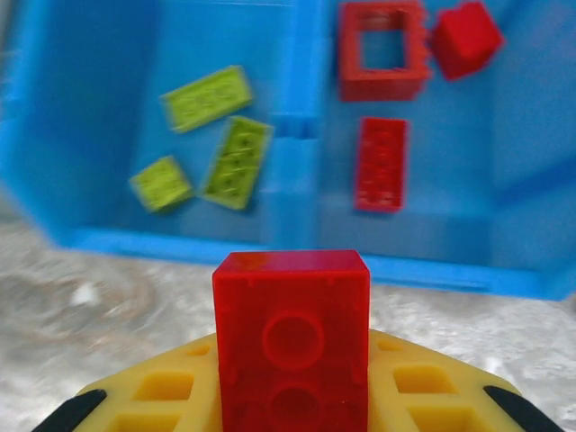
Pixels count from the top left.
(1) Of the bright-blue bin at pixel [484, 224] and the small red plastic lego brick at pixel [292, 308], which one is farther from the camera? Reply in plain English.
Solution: Ranking the small red plastic lego brick at pixel [292, 308] and the bright-blue bin at pixel [484, 224] by depth, the farther comes out as the bright-blue bin.
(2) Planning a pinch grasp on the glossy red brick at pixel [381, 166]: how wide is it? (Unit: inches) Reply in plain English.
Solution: To grasp the glossy red brick at pixel [381, 166], the gripper must open about 1.3in.
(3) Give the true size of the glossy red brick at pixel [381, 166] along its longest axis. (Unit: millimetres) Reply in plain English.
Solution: The true length of the glossy red brick at pixel [381, 166], not its pixel size, is 65mm.
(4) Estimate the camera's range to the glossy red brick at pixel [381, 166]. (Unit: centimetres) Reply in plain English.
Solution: The z-distance from the camera to the glossy red brick at pixel [381, 166] is 24.5cm.
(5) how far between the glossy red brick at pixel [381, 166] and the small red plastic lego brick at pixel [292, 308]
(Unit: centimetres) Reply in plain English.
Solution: The small red plastic lego brick at pixel [292, 308] lies at a distance from the glossy red brick at pixel [381, 166] of about 19.7cm.
